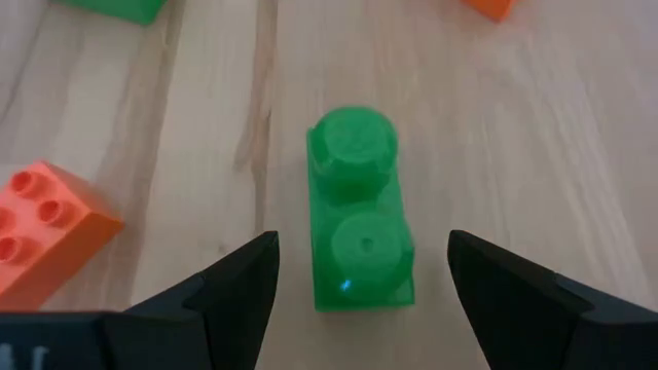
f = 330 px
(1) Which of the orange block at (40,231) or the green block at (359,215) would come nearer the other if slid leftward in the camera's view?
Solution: the green block
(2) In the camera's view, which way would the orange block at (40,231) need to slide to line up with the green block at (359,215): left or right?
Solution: right
